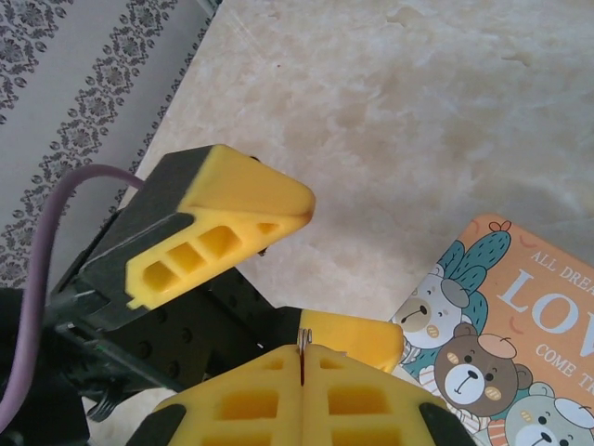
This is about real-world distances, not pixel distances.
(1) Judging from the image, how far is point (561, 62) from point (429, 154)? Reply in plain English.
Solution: From point (561, 62) to point (429, 154) it is 14.5 cm.
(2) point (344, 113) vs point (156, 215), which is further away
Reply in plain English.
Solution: Of point (344, 113) and point (156, 215), the camera is farther from point (344, 113).
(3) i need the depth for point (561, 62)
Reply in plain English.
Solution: The camera sees point (561, 62) at a depth of 34.3 cm.
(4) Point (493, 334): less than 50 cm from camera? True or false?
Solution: true
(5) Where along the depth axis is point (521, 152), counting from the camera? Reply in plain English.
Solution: Point (521, 152) sits 33.5 cm from the camera.
